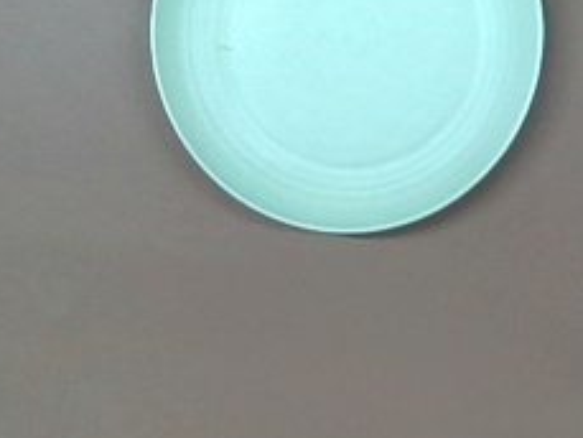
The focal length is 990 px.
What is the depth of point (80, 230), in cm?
62.3
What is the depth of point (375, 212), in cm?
59.4
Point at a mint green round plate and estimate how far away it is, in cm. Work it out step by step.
Position in the image: (347, 3)
Edges: (151, 33), (543, 33)
Size in the image = 543 − 151 = 392 px
True size ≈ 22.8 cm
Depth = focal length × true size ÷ size in the image = 990 × 22.8 ÷ 392 = 57.6 cm
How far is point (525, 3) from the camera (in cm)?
56.4
